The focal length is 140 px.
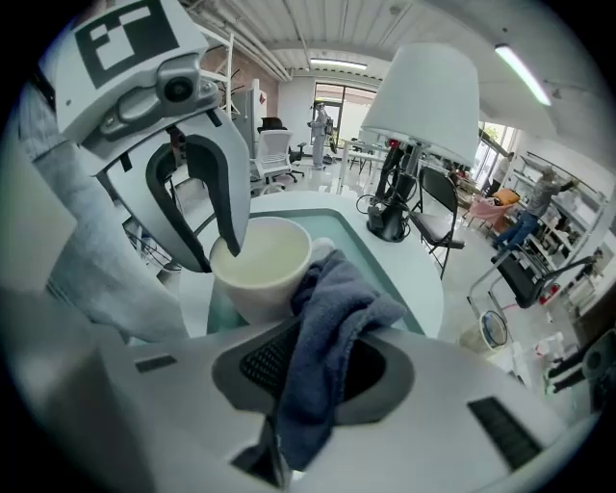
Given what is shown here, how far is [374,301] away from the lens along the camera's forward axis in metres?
0.083

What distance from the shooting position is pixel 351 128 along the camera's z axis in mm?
3543

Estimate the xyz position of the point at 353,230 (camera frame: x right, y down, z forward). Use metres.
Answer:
(0.084, -0.027, 0.285)

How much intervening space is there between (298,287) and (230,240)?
0.066 meters

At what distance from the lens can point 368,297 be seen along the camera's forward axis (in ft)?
0.279

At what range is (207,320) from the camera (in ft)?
0.465

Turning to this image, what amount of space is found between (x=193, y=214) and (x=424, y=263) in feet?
5.408

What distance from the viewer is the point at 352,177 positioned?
298.7 centimetres

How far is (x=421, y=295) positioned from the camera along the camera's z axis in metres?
0.197

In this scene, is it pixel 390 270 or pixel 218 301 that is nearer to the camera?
pixel 218 301

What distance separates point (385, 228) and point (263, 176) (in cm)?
160.4

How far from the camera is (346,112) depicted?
10.928ft

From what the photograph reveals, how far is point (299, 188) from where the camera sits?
229.1 cm

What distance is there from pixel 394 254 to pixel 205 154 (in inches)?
12.27

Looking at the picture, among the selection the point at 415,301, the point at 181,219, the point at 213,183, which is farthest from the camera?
the point at 415,301

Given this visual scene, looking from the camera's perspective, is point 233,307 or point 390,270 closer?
point 233,307

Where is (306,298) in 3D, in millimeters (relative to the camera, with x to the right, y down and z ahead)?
(-4, 43, 112)

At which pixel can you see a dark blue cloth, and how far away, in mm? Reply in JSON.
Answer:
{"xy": [338, 308], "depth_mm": 80}
